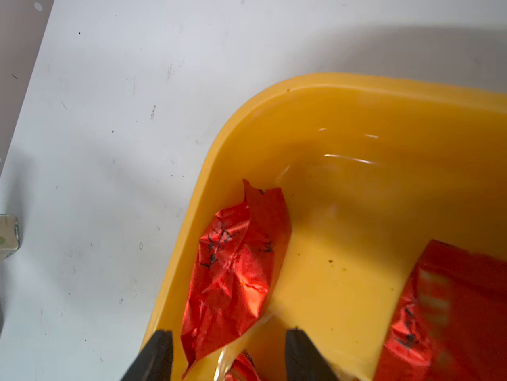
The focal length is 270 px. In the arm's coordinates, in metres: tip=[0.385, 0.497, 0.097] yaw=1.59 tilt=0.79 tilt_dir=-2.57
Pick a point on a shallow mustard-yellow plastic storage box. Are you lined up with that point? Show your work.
Shallow mustard-yellow plastic storage box: pixel (398, 163)
Where the gripper would land if lowered vertically: (287, 303)
Gap right in the picture: about 0.062 m
Gap up in the picture: about 0.072 m
Picture right, in the arm's axes = (cos(yaw), sin(yaw)) = (cos(1.59), sin(1.59)) = (-0.019, 1.000)
Picture up, in the arm's axes = (-sin(yaw), cos(yaw)) = (-1.000, -0.019)
Move = gap right * picture right + gap up * picture up = 0.062 * (-0.019, 1.000) + 0.072 * (-1.000, -0.019) = (-0.073, 0.061) m
Goal = tip + move = (0.385, 0.497) + (-0.073, 0.061) = (0.312, 0.558) m
Distance to move = sqrt((-0.073)^2 + 0.061^2) = 0.095 m
Lined up (within 0.02 m)? 0.095 >= 0.02, so no
